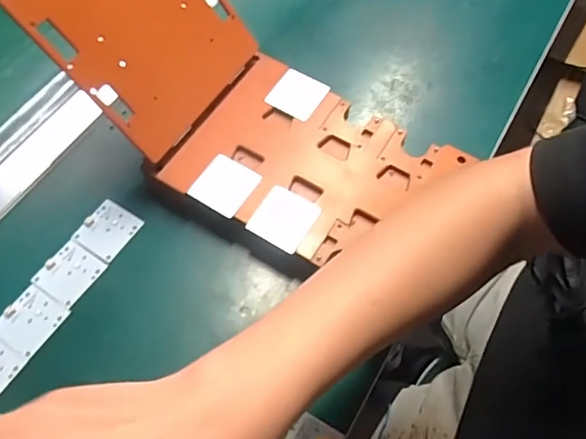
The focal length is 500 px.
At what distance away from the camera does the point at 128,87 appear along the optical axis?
0.404 metres

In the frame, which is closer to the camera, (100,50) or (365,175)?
(100,50)

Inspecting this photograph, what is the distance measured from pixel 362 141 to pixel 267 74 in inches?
4.50

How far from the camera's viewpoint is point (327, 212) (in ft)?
1.385

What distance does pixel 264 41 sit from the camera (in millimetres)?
573

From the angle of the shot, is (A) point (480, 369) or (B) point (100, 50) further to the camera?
(A) point (480, 369)

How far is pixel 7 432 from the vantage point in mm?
192

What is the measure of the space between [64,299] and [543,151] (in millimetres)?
368

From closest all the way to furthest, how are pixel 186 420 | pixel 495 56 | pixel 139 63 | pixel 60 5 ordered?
pixel 186 420, pixel 60 5, pixel 139 63, pixel 495 56

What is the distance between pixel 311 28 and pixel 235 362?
0.436m

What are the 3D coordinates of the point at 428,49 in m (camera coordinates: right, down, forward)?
(0.148, -0.186, 0.549)

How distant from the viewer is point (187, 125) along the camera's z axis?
44.0 centimetres

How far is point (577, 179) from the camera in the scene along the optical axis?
0.876 feet

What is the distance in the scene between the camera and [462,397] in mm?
479

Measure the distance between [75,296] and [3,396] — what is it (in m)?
0.088

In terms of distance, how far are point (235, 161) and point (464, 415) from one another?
0.315 meters

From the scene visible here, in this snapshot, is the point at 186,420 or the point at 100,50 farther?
the point at 100,50

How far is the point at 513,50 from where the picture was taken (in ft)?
1.795

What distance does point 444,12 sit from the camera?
1.890ft

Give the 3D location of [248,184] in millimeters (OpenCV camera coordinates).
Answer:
(-39, -30, 432)

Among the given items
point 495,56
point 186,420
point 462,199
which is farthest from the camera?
point 495,56

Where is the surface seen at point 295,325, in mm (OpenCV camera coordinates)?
(1, 54, 257)
